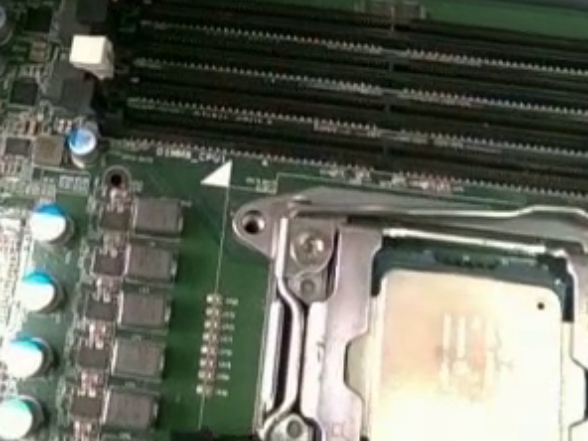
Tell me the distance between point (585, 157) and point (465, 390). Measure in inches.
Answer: I get 2.4 in.
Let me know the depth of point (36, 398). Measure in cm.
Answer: Depth: 16.5 cm.
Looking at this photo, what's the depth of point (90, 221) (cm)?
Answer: Depth: 17.4 cm.
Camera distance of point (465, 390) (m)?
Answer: The camera is 0.171 m from point (465, 390).
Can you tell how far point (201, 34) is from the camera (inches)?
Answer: It's about 7.2 in away.
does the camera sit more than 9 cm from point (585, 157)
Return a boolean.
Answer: true
